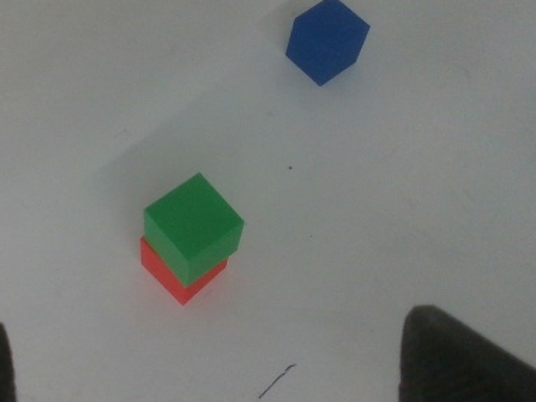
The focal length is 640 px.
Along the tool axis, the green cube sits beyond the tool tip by 28.6 centimetres.
